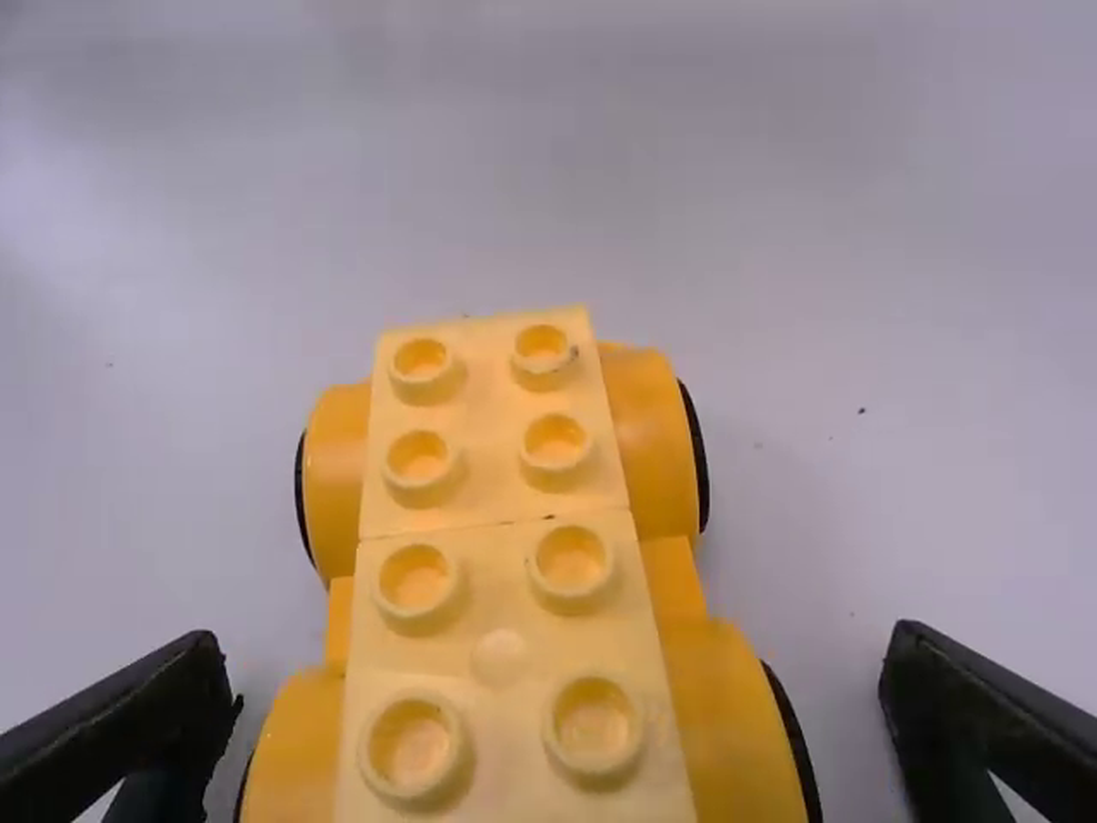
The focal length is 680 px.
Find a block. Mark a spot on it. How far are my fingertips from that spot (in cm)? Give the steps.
Where the fingertips would meet: pixel (555, 665), depth ≈ 9.5 cm
Block: pixel (489, 410), depth ≈ 8.8 cm
Forward = object depth - fingertip depth = 8.8 - 9.5 = -0.7 cm
Right of the fingertips ≈ -0.9 cm
Down from the fingertips ≈ -3.6 cm
Total distance = √(forward² + right² + down²) = √((-0.7)² + (-0.9)² + (-3.6)²) = 3.8 cm
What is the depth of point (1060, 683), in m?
0.095
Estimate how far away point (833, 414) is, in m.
0.129
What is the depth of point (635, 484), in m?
0.093
